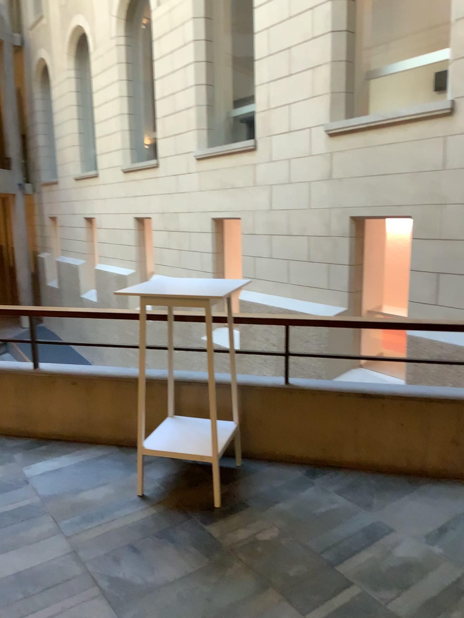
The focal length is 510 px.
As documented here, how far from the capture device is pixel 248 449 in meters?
3.34

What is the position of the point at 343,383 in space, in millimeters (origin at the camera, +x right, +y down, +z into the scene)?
(702, 511, 3213)

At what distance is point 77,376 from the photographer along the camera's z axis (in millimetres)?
3572

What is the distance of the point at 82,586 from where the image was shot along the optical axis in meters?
2.18

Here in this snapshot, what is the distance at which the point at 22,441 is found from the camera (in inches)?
142

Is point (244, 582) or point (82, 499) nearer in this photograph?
point (244, 582)

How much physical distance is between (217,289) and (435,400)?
1455mm

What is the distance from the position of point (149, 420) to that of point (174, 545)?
3.27 feet

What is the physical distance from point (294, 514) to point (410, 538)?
0.58 m

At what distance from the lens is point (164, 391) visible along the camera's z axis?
3.39m

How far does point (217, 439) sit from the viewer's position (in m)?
2.84

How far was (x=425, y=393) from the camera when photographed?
3062mm

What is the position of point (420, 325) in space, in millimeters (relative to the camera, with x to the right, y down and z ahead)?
(1125, 141, 3049)

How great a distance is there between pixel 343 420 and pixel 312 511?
659mm

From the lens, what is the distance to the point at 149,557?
236 centimetres

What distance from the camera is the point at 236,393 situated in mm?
3316

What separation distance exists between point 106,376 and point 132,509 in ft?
3.42

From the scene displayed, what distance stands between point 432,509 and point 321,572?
0.81 m

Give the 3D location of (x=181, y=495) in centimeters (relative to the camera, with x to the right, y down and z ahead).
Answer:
(-28, 108, 287)
